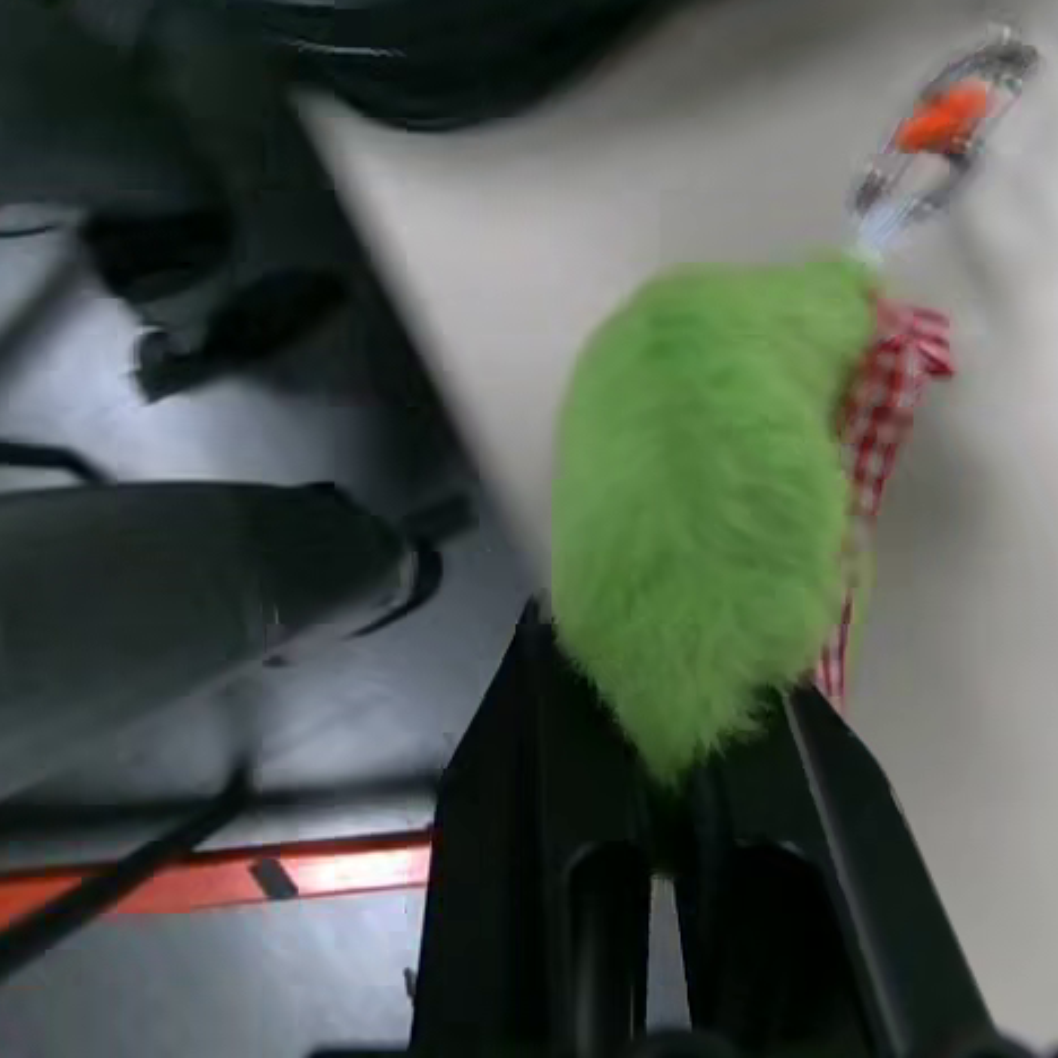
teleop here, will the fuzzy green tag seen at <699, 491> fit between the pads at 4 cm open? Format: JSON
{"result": true}
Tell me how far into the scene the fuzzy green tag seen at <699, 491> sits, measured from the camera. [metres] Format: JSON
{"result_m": 0.069}
